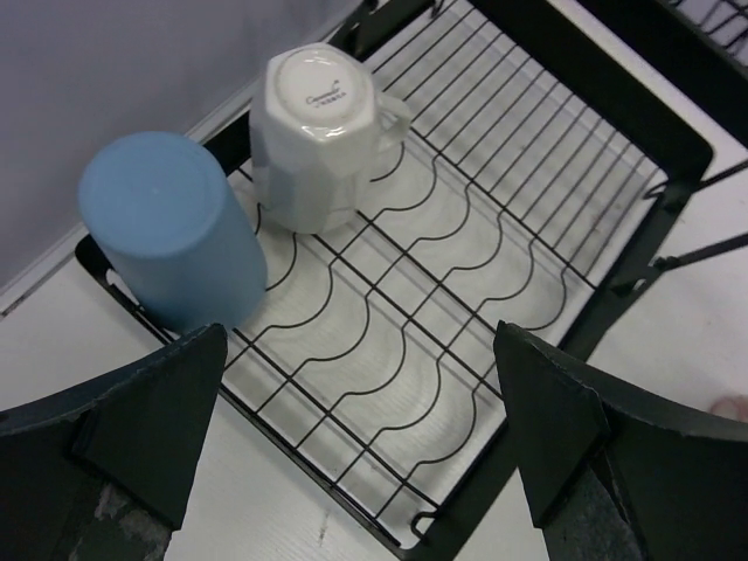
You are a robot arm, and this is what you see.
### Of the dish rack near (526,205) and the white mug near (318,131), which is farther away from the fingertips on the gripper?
the dish rack

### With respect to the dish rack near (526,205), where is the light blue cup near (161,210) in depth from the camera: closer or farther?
closer

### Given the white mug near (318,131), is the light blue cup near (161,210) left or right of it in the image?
left

